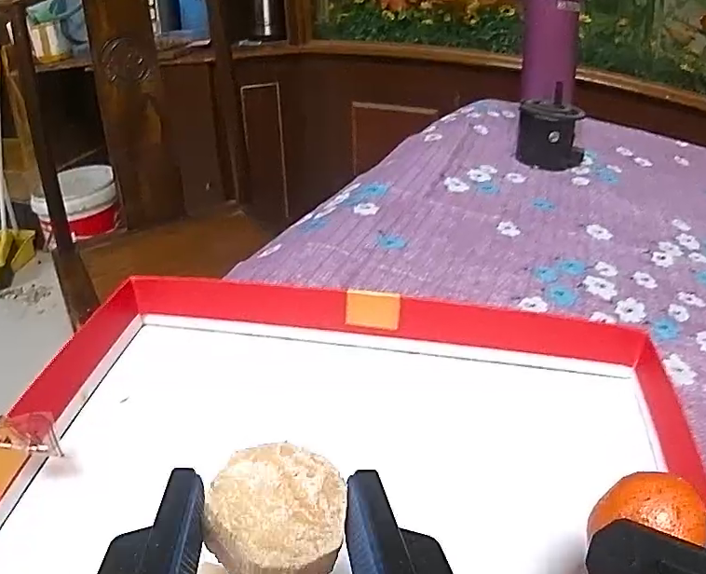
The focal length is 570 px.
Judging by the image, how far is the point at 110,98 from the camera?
3.050 feet

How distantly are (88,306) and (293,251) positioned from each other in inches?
22.98

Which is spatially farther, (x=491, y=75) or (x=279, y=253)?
(x=491, y=75)

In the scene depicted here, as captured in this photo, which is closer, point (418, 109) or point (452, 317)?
point (452, 317)

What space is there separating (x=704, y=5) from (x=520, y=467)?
1.437m

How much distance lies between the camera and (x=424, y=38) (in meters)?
1.363

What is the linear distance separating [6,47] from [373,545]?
6.759 ft

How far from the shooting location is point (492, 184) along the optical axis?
1.653ft

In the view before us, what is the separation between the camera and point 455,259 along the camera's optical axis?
38.0cm

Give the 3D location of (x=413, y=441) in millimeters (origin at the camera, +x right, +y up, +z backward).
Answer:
(25, -61, -222)

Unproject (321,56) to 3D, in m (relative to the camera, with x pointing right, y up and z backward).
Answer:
(-0.067, 0.614, -1.440)

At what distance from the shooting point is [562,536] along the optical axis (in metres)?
0.183

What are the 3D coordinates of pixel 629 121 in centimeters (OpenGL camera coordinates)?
(67.5, 40.9, -123.9)

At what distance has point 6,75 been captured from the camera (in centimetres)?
170.4

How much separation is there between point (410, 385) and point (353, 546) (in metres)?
0.154

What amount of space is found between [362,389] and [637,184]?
43.8 centimetres

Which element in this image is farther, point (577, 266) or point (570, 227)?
point (570, 227)

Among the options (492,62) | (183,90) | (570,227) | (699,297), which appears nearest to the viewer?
(699,297)

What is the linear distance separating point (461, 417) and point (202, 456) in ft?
0.352

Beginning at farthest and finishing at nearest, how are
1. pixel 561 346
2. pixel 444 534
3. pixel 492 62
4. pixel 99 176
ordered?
pixel 99 176, pixel 492 62, pixel 561 346, pixel 444 534

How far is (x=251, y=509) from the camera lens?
10.5 centimetres

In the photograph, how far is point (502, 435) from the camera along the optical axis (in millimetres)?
226

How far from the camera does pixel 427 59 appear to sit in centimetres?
135.4
